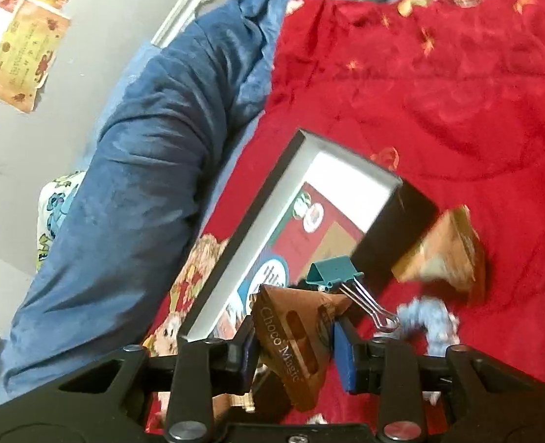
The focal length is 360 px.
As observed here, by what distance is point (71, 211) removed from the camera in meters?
0.706

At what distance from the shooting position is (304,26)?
1.929ft

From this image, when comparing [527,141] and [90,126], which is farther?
[90,126]

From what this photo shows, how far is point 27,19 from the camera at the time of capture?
0.936 meters

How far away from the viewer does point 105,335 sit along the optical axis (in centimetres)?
69.6

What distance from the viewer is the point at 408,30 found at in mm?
374

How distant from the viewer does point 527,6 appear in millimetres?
204

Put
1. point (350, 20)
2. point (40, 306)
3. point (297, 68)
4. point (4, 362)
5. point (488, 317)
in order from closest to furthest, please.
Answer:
point (488, 317) → point (350, 20) → point (297, 68) → point (40, 306) → point (4, 362)

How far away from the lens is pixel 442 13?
12.20 inches

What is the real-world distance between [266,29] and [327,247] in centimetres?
64.9

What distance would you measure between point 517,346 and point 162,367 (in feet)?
0.535

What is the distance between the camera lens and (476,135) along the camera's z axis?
0.226 m

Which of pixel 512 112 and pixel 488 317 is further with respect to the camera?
pixel 512 112

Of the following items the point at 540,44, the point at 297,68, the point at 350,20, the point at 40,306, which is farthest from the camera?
the point at 40,306

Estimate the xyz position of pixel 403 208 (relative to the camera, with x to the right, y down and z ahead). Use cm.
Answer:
(8.5, -0.9, 22.8)

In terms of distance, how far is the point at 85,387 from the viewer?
0.232ft

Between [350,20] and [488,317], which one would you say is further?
[350,20]

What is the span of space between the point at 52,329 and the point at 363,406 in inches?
28.51

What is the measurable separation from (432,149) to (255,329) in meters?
0.220

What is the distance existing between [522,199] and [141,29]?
1.230 meters

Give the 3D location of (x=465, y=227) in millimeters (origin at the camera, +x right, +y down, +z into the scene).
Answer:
(98, 2, 168)

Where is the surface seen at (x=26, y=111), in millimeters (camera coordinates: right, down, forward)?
(-921, -412, 1089)

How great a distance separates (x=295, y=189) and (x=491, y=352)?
0.301 m
